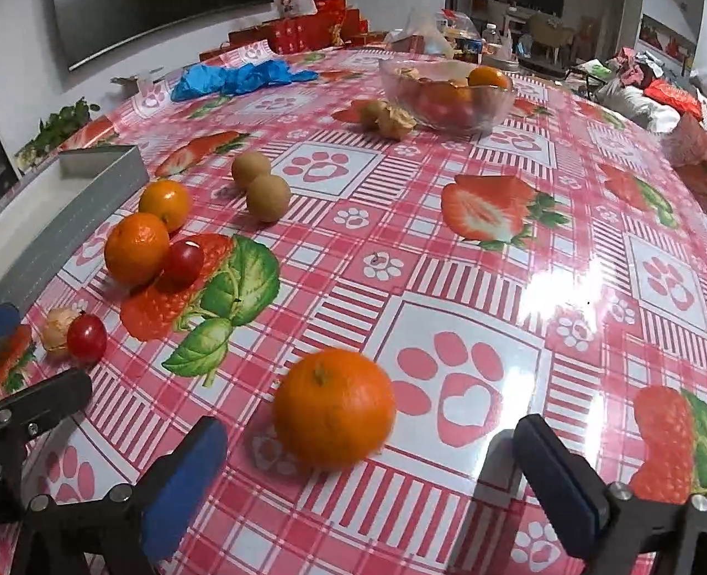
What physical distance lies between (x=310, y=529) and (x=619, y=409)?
131 millimetres

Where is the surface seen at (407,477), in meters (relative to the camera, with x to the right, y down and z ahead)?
(0.018, 0.062, 0.097)

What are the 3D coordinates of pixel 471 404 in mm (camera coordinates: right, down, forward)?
(43, 42, 113)

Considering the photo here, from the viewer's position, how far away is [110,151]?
0.792ft

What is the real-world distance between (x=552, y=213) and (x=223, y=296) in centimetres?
20.0

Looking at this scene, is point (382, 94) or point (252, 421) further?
point (382, 94)

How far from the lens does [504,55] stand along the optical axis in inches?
24.04

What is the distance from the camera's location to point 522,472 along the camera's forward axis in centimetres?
8.9

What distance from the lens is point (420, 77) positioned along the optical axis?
0.940 ft

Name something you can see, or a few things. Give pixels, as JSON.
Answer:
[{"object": "glass bowl", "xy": [447, 95]}]

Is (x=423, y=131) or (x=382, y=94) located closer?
(x=423, y=131)

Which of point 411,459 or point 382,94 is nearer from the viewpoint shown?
point 411,459

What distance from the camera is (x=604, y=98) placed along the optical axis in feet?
5.07

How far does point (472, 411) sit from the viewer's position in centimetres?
11.1

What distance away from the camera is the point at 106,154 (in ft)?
0.81

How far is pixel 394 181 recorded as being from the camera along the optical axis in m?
0.21

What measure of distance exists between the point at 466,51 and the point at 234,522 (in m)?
0.96

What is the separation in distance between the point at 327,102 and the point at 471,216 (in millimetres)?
234
